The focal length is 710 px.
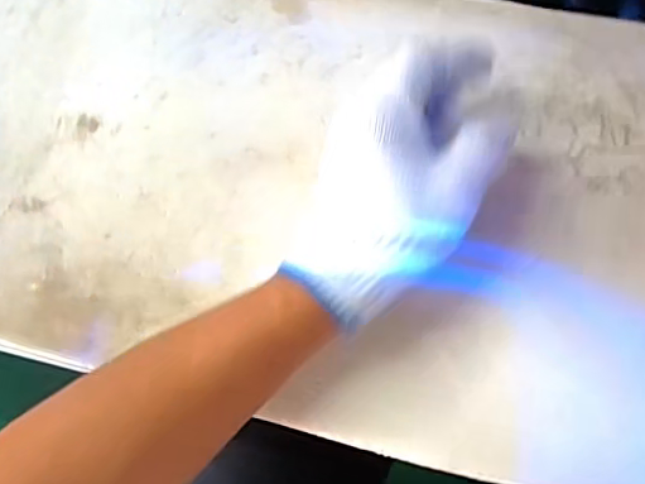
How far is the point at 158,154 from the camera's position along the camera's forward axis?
48.7 centimetres

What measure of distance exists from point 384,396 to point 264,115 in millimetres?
202

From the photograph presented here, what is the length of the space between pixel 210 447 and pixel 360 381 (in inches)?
4.12

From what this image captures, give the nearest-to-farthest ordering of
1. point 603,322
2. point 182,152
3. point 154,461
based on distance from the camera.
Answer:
point 154,461 → point 603,322 → point 182,152

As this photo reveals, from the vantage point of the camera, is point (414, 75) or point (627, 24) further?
point (627, 24)

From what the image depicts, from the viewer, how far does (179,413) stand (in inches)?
13.96

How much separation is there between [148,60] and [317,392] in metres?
0.26

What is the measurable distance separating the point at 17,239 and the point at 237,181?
0.505 ft

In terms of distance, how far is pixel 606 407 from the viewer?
16.94 inches

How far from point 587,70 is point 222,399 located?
1.009ft

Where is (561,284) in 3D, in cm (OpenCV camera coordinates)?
(14.9, 2.8, 44.6)

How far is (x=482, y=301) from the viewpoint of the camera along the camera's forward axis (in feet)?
1.47

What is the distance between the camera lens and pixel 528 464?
42.2 cm

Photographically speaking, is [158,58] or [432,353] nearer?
[432,353]

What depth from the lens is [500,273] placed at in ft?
1.48

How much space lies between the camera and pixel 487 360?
1.445 ft

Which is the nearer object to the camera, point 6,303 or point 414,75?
point 414,75

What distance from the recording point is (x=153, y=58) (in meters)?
0.50

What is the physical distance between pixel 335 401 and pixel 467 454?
87 millimetres

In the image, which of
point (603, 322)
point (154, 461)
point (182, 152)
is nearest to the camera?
point (154, 461)

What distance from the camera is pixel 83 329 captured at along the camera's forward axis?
468 mm

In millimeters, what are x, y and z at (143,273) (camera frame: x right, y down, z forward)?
(-118, 21, 468)

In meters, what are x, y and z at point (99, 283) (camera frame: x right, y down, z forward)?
(-0.149, 0.028, 0.472)
